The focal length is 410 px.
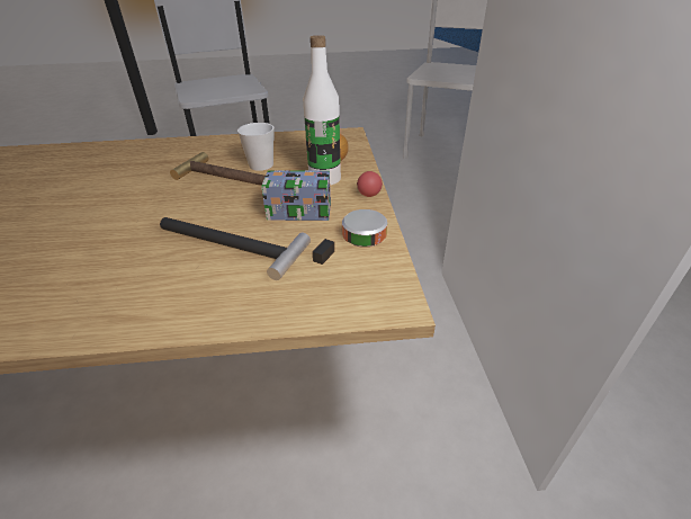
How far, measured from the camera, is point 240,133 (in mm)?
959

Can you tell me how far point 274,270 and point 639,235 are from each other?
571mm

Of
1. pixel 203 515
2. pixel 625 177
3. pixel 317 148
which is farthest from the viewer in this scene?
pixel 203 515

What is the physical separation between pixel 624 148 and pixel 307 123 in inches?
22.68

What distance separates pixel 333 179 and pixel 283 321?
0.438 m

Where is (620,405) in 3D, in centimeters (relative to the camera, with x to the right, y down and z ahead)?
(78.5, 41.7, 117.7)

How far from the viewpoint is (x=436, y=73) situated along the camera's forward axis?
7.517 ft

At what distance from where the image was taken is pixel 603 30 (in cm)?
66.9

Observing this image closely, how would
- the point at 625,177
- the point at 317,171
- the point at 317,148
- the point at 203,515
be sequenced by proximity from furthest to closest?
1. the point at 203,515
2. the point at 317,148
3. the point at 317,171
4. the point at 625,177

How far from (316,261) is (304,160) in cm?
42.9

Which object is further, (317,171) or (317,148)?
(317,148)

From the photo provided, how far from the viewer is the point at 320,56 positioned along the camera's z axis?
79.9 centimetres

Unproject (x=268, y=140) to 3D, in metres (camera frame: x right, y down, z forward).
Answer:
(-0.185, -0.284, 0.971)

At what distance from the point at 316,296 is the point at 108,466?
84.6 cm

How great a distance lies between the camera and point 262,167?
1.009 meters

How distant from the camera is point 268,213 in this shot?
32.39 inches

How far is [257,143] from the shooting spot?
961 millimetres

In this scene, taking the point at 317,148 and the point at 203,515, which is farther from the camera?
the point at 203,515

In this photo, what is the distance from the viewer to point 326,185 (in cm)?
78.3

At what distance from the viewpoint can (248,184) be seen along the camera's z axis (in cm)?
95.9

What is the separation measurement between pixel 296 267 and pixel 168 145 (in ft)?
2.250

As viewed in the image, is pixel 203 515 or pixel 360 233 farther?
pixel 203 515

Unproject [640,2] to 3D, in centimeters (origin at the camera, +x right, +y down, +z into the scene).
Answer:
(42.5, -37.1, 59.2)
